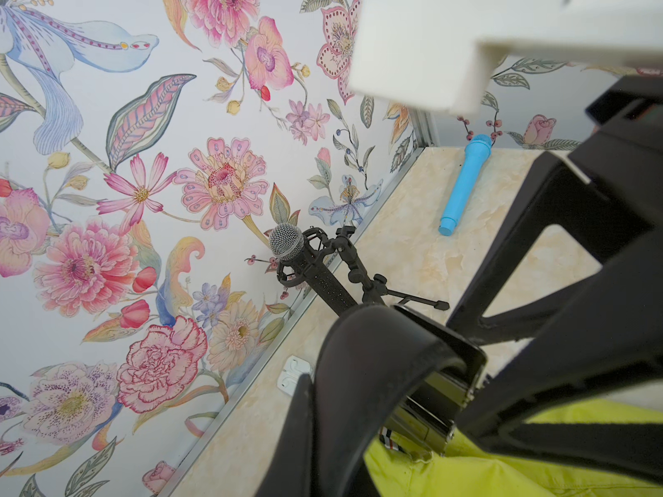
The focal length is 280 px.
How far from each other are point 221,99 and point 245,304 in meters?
0.335

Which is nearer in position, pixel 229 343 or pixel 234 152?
pixel 234 152

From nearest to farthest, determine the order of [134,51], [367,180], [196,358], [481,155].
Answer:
[134,51], [196,358], [481,155], [367,180]

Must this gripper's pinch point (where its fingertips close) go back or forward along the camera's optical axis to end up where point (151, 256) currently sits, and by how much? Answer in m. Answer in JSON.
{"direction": "forward", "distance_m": 0.304}

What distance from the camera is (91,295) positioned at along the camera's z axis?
363 mm

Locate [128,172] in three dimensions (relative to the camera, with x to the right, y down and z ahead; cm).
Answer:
(-27.3, -9.5, 35.9)

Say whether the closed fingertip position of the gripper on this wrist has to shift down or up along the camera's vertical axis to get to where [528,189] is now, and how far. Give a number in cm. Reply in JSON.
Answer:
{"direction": "up", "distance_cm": 6.9}

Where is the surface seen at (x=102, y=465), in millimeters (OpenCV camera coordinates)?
(-361, 320, 426)

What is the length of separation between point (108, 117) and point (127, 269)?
18.9 centimetres

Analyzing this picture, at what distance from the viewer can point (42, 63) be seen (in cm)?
28.4

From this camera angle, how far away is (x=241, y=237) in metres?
0.491

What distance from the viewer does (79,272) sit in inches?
13.72

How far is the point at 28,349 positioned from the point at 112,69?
34.4 centimetres

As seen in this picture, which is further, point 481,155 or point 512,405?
point 481,155

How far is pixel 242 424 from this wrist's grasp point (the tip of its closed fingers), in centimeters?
49.1

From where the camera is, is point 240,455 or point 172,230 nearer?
point 172,230

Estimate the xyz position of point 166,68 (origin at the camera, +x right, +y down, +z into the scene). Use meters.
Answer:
(-0.222, -0.227, 0.359)

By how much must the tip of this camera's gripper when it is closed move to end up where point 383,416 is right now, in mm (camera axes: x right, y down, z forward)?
(16, -15, -35)

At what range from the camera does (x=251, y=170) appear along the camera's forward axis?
474 millimetres

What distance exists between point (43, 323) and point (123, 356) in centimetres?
10.8

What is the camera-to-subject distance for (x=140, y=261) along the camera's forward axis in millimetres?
392

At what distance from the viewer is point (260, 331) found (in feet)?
1.868

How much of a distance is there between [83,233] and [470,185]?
0.641 meters

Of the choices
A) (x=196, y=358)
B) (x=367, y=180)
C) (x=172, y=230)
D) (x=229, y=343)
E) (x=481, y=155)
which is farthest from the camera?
(x=367, y=180)

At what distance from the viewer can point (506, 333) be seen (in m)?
0.125

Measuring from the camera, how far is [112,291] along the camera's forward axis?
37.8cm
